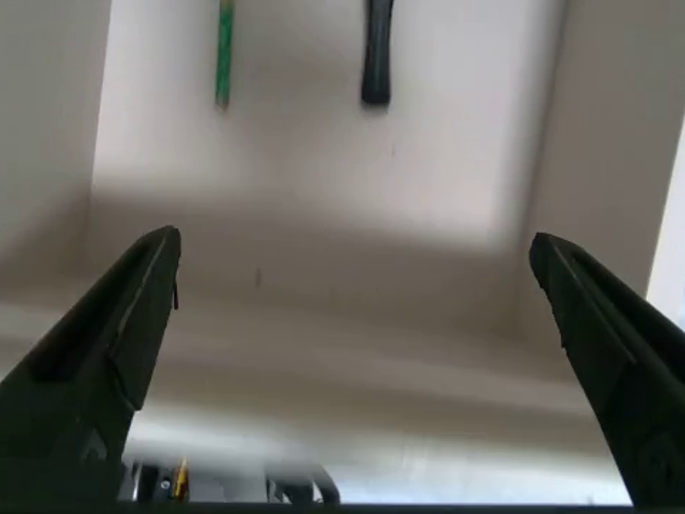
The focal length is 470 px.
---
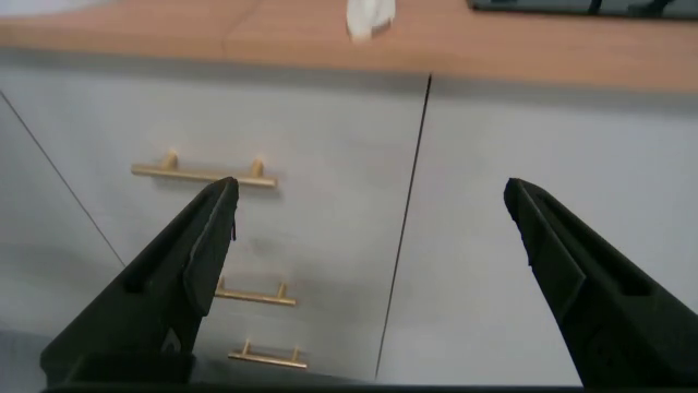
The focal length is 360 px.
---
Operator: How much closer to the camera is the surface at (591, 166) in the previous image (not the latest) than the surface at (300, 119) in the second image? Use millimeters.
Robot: 49 mm
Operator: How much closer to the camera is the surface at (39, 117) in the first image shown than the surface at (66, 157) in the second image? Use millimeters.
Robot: 143 mm
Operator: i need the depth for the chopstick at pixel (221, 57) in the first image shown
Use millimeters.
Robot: 333 mm
